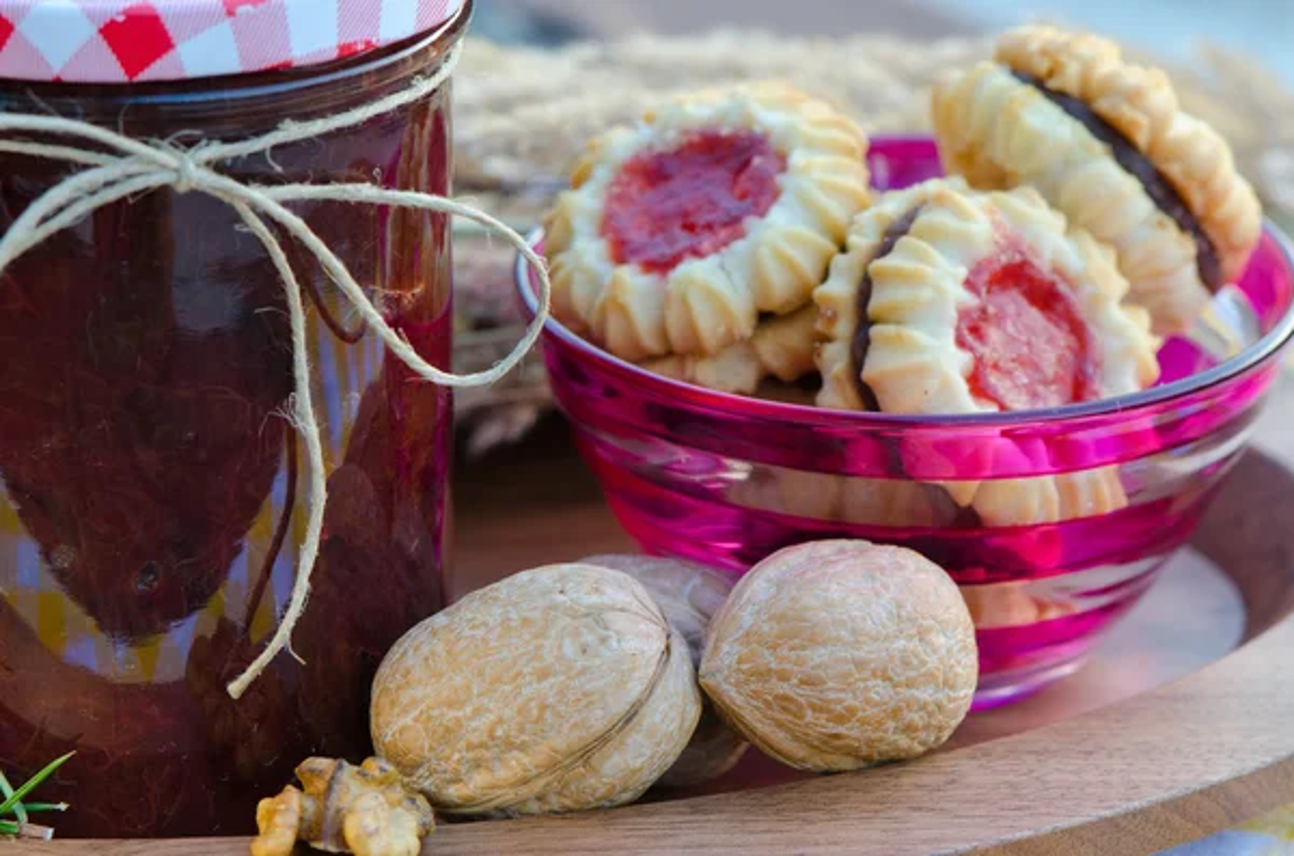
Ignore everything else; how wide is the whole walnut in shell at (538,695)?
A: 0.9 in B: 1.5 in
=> B: 1.5 in
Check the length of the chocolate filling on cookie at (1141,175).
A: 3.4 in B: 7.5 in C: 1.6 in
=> C: 1.6 in
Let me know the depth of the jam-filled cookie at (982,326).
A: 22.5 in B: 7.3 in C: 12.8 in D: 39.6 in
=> C: 12.8 in
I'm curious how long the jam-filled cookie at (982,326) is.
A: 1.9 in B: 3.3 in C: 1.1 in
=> A: 1.9 in
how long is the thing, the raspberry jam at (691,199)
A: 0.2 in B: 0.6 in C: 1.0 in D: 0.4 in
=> C: 1.0 in
